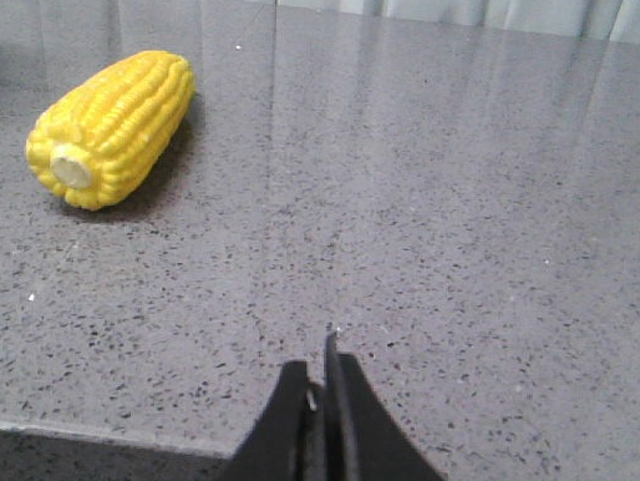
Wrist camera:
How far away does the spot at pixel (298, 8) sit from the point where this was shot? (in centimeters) 72.2 cm
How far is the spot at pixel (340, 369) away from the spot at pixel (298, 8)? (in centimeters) 68.4 cm
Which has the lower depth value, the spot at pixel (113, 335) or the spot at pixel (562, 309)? the spot at pixel (113, 335)
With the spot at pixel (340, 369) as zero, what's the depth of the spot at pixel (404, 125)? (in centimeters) 31.9 cm
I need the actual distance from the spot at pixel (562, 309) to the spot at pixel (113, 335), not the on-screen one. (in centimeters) 17.9 cm
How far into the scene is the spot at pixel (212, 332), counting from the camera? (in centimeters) 22.5 cm
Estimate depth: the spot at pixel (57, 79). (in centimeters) 43.8 cm
